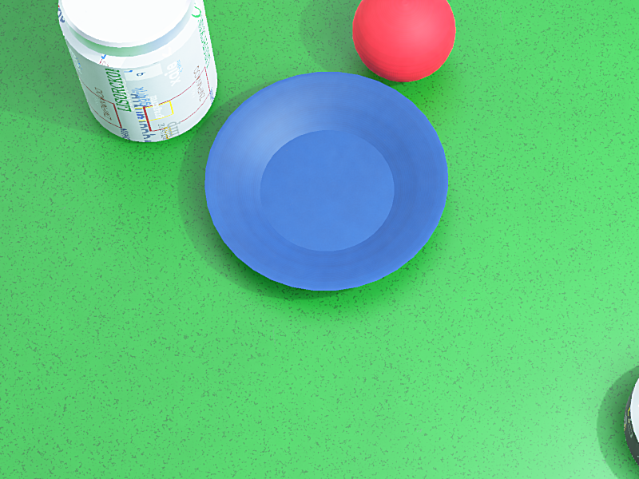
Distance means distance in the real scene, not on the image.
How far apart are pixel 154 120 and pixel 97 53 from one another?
0.076 meters

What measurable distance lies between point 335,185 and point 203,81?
10.7 cm

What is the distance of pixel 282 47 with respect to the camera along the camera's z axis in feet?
3.336

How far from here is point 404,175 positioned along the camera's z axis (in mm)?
967

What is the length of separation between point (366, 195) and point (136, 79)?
16.5cm

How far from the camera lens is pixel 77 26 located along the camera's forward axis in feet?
2.909

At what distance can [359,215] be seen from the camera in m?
0.961

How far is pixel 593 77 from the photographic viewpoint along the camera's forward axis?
1.000 metres

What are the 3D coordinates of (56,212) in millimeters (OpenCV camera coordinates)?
(-169, -17, 973)

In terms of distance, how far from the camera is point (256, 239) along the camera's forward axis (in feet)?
3.109

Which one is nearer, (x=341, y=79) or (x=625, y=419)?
(x=625, y=419)

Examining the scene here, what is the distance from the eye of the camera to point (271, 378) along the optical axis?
92.3cm

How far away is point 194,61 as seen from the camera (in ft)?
3.051

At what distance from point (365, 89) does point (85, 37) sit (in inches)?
7.59

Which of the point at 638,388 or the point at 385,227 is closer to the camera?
the point at 638,388

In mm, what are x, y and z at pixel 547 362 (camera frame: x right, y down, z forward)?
(139, 75, 922)

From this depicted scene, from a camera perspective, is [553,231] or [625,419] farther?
[553,231]
